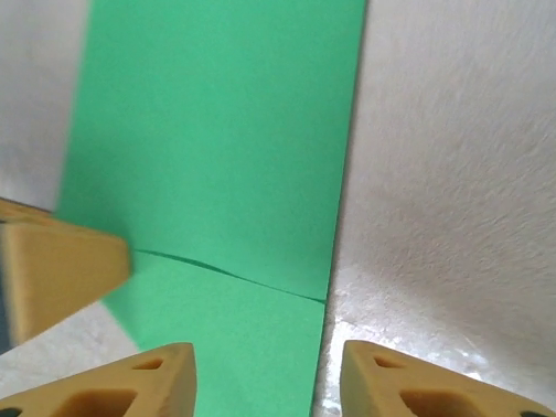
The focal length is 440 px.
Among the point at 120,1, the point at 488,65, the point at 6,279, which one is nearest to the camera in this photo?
the point at 488,65

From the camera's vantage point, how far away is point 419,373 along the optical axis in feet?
0.250

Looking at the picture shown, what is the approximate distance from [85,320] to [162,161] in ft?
0.308

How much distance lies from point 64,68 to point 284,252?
0.454 ft

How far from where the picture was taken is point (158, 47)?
157 mm

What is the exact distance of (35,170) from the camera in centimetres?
21.5

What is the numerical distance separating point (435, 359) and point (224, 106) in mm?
97

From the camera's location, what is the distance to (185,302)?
0.159 meters

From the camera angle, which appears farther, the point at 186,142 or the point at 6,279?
the point at 186,142

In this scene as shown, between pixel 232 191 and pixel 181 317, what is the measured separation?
0.054 m

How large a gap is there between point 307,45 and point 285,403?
110mm

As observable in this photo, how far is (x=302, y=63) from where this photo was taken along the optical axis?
12.5cm

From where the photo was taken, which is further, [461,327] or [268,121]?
[268,121]

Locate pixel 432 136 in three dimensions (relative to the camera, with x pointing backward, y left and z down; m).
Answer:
(-0.107, -0.038, -0.018)

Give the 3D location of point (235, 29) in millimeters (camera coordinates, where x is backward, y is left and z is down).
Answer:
(-137, 14, -57)

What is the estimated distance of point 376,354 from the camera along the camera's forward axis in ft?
0.276

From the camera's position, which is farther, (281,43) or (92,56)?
(92,56)

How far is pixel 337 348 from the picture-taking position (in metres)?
0.127

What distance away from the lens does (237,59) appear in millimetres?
138

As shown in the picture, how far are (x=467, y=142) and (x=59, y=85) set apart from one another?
17.9 cm

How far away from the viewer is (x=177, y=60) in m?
0.153

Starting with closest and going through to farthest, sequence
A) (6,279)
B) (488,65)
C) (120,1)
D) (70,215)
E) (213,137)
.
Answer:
1. (488,65)
2. (6,279)
3. (213,137)
4. (120,1)
5. (70,215)

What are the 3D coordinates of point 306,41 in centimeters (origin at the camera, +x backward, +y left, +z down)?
(-12.4, -0.8, -4.8)
